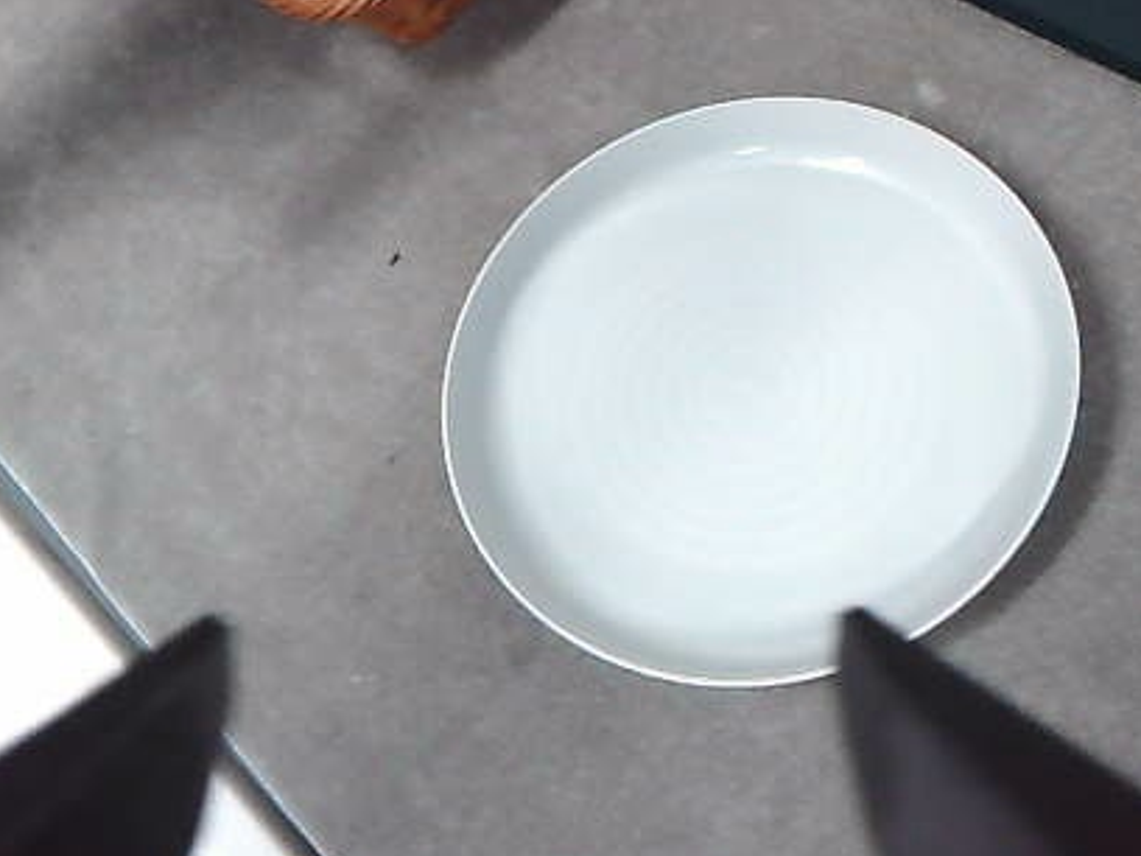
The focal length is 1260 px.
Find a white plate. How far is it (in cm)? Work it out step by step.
Position in the image: (764, 365)
Opposite edges: (462, 513), (1058, 264)
Size in the image = √((1058 - 462)² + (513 - 264)²) = 646 px
Physical size ≈ 18.4 cm
Depth = focal length · physical size / size in the image = 1260 · 18.4 / 646 = 35.9 cm
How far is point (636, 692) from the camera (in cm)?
35.8
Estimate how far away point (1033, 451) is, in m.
0.34
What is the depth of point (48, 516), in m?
0.46
